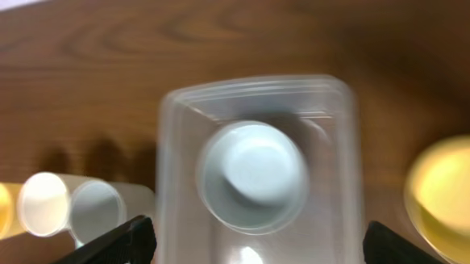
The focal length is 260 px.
Q: Suppose you drive the end effector forward by 0.07m. Would you still come up short of the yellow bowl at (463, 203)?
(A) Yes (B) No
A: A
Q: The gripper needs to line up with the yellow bowl at (463, 203); what side-to-side move does that take?
(A) 0.23m to the left (B) 0.23m to the right
A: B
